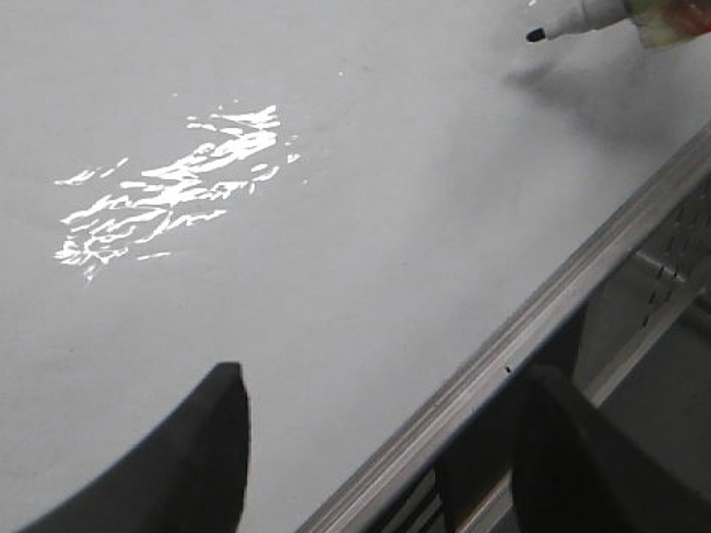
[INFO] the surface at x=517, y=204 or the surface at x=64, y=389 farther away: surface at x=517, y=204
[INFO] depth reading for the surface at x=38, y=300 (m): 0.235
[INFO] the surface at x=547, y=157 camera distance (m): 0.320
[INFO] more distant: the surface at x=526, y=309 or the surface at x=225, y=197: surface at x=526, y=309
